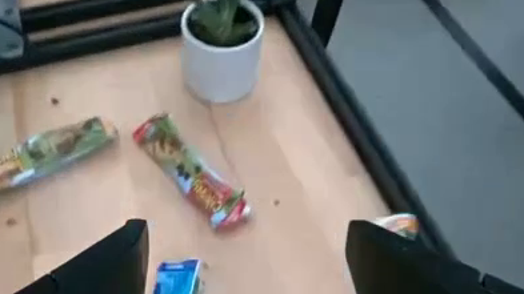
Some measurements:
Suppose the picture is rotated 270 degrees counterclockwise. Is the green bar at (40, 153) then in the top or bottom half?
top

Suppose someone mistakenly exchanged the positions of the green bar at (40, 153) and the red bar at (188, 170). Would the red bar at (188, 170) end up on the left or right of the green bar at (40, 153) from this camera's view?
left

